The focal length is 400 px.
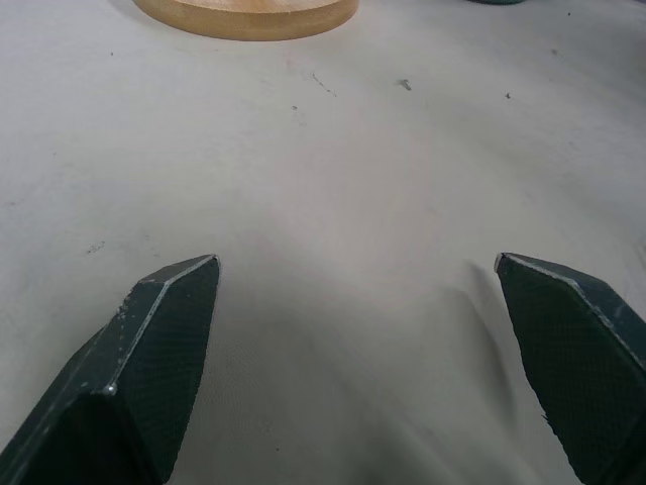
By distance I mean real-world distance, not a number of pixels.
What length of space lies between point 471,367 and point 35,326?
0.108 meters

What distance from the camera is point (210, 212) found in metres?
0.123

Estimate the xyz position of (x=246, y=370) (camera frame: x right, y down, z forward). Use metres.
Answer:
(-0.018, 0.030, 0.095)

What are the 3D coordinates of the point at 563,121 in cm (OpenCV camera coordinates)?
(10.7, -5.4, 17.5)

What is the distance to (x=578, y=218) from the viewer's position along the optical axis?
0.135m

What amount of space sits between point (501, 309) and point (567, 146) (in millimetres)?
95

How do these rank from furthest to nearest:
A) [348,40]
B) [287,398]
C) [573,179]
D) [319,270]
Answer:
[348,40] > [573,179] > [319,270] > [287,398]

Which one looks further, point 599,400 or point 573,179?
point 573,179

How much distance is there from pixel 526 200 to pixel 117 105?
156mm

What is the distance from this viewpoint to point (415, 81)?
186 millimetres

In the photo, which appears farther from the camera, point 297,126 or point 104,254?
point 297,126

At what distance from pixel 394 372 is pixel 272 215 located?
5.9 cm

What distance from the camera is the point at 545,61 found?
0.209 m

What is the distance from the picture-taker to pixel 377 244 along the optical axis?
0.121 meters

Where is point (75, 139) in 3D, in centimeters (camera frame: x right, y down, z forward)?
(-8.7, -3.7, 13.8)

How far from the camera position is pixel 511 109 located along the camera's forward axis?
0.177 meters

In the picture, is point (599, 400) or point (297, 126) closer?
point (599, 400)

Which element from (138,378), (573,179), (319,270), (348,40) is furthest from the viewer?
(348,40)

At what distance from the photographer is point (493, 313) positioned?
0.108m

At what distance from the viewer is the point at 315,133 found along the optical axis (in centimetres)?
15.3

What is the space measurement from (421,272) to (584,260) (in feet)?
0.178

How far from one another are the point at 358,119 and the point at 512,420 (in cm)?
11.9

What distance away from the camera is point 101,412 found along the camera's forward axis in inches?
2.20
